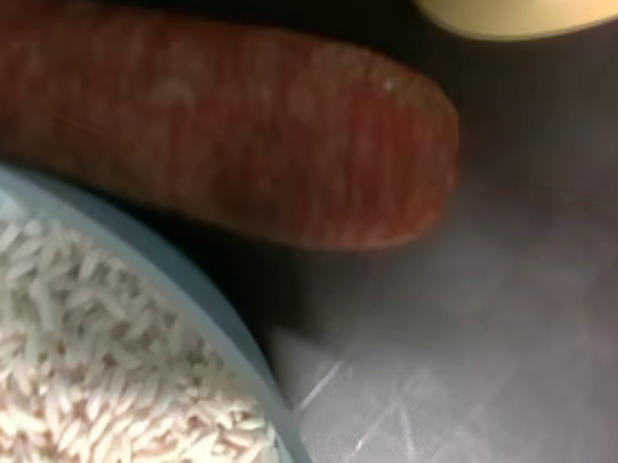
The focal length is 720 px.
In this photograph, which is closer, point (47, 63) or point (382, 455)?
point (47, 63)

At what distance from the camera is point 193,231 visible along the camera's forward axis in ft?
0.37

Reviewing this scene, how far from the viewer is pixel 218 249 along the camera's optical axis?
0.11 meters

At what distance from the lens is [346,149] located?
0.294 ft

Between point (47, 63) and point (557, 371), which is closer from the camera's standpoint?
point (47, 63)

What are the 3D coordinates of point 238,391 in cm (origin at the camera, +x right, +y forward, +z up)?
(-1.1, 11.1, -2.5)

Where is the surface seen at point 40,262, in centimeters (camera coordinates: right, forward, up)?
(-4.0, 10.9, -0.5)

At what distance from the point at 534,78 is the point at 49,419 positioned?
93 mm

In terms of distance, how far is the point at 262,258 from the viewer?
0.12m

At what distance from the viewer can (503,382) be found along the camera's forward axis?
0.404 feet

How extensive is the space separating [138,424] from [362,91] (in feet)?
0.21

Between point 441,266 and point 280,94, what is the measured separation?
44 millimetres

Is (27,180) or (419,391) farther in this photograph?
(419,391)

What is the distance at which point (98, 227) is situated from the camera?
9.9cm

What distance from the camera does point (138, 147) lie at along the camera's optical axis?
9.1 centimetres

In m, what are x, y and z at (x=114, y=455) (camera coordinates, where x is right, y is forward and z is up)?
(-0.032, 0.114, -0.036)

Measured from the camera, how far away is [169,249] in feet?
0.36

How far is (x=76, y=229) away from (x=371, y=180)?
1.62 inches

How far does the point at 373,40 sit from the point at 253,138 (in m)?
0.03

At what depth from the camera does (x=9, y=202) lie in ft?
0.34

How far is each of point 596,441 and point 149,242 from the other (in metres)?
0.09
